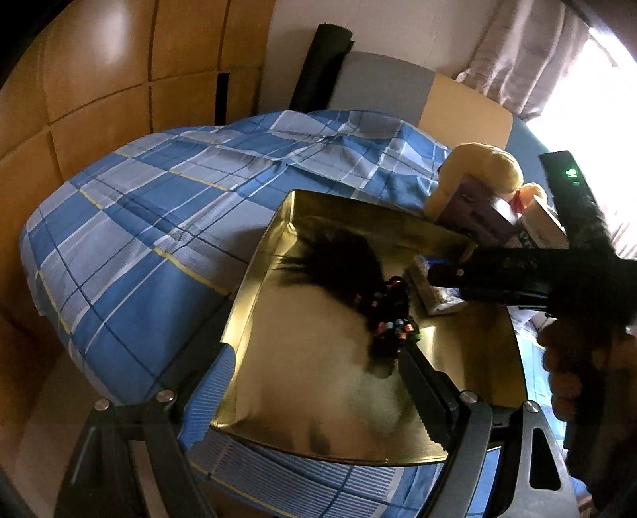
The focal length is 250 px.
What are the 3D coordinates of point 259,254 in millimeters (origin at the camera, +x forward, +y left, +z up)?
(219, 52, 23)

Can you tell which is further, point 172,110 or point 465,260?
point 172,110

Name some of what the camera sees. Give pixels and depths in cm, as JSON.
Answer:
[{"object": "shallow gold metal tray", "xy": [255, 303], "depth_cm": 23.2}]

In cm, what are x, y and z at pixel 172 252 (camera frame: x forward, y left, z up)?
(25.4, 17.2, 3.2)

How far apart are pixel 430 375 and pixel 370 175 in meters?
0.455

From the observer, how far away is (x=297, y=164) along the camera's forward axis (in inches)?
16.96

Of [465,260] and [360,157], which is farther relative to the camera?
[360,157]

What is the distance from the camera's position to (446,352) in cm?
23.0

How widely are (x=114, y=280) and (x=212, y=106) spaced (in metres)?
1.004

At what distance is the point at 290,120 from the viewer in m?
0.605

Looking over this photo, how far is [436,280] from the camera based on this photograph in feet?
0.592

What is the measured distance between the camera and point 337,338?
0.731ft

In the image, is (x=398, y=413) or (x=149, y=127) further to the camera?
(x=149, y=127)

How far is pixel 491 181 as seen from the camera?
0.250 m

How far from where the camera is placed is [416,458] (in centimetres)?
15.5

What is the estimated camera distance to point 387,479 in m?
0.142

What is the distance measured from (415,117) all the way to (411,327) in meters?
0.908

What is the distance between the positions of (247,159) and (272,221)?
268mm
